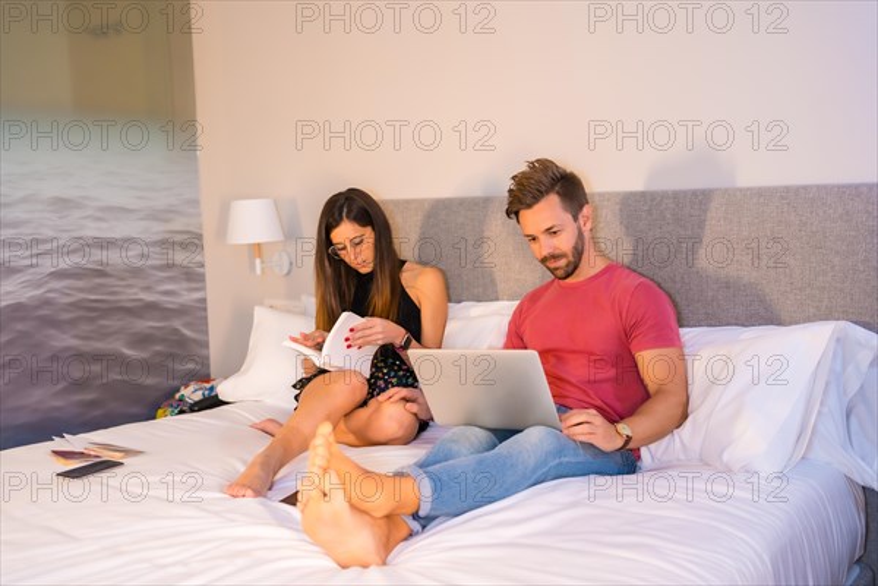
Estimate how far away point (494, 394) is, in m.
2.221
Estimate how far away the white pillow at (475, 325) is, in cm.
298.8
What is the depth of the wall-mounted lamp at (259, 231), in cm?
367.2
